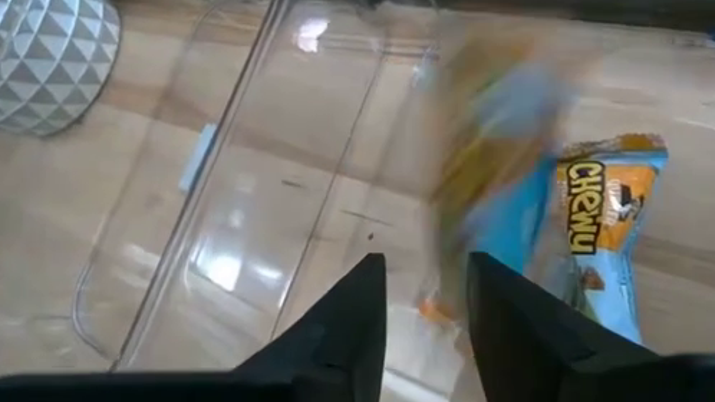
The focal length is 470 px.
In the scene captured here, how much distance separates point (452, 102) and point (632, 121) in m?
0.076

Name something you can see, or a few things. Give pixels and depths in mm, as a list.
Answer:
- blurred orange-and-blue bar [490,147]: 205 mm
- blue bar [589,224]: 157 mm

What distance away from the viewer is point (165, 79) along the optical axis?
317 millimetres

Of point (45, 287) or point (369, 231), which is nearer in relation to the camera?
point (369, 231)

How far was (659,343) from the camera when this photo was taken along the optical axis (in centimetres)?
15.9

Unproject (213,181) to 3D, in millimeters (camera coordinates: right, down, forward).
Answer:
(-84, -11, 275)

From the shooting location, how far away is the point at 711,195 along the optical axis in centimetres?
16.3

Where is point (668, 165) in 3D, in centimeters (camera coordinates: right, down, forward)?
(11.8, -1.3, 17.1)

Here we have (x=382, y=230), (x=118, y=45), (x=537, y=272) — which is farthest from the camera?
(x=118, y=45)

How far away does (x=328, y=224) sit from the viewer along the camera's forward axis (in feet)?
0.772

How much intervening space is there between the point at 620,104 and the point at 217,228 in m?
0.209

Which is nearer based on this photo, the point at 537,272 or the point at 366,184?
the point at 537,272

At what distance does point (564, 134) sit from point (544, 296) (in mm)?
133

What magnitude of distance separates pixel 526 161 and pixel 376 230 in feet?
0.244

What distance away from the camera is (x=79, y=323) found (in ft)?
0.976

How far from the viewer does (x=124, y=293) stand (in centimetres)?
28.6

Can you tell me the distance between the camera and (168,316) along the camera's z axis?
266 millimetres

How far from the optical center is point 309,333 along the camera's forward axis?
6.8 cm
